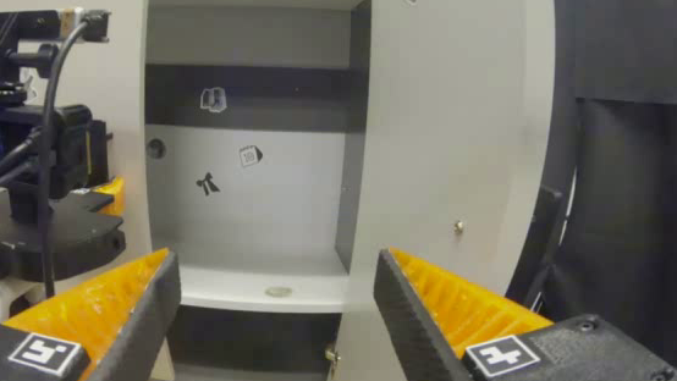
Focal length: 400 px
> Give me the range from the camera to point (590,172). (in centimeters) Leave out the unit.
99.6
> Point (238,237) vs point (16,7): is the first one nearer the camera?
No.
> point (183,109) vs point (328,310), which is further away
point (183,109)
> how far between point (329,14) and point (16,7)
(in centimeters) Leave out the unit.
51.0
> At what distance from the camera does point (329,14) appear? (in centimeters) Leave out the unit.
62.5
